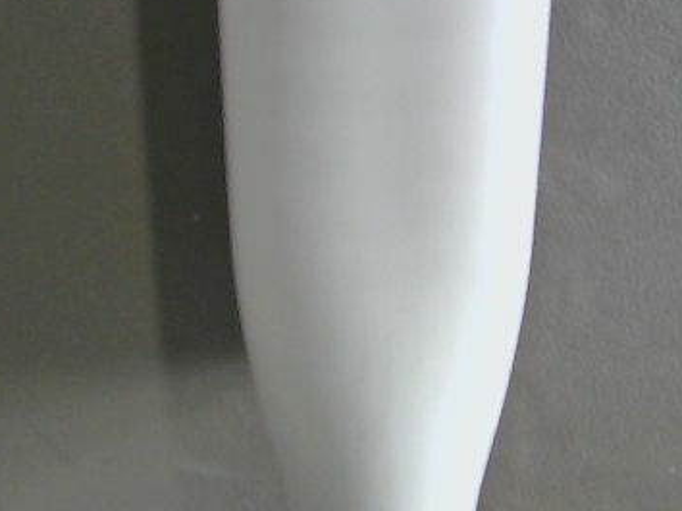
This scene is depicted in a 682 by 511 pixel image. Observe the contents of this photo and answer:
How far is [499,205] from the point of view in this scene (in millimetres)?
116

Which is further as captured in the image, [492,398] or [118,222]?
[118,222]

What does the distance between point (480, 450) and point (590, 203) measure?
73mm

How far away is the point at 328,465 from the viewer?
108 millimetres

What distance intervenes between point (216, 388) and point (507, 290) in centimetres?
8.2

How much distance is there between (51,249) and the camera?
17.2 cm

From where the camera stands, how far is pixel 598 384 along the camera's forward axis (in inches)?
7.15

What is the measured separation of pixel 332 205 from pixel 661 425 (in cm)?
10.7

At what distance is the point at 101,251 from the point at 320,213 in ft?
0.254

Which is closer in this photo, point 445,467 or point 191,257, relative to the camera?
point 445,467

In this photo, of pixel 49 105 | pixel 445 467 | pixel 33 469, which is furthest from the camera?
pixel 33 469

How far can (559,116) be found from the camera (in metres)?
0.167

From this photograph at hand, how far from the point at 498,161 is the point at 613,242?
68mm

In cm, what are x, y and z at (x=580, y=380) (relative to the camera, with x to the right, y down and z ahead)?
(4.7, 2.5, 18.1)

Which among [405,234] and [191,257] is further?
[191,257]

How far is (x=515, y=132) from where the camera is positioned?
0.118m

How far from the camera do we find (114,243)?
0.564 feet

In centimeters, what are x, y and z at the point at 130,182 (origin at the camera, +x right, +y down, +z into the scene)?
(-4.0, -1.4, 16.9)

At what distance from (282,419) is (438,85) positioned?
4.6 centimetres

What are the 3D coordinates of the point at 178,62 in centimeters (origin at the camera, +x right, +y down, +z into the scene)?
(-3.0, -3.6, 16.3)

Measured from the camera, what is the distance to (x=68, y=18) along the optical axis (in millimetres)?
160

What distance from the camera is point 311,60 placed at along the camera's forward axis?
10.8 centimetres

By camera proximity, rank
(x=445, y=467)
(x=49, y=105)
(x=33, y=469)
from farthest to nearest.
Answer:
(x=33, y=469) → (x=49, y=105) → (x=445, y=467)
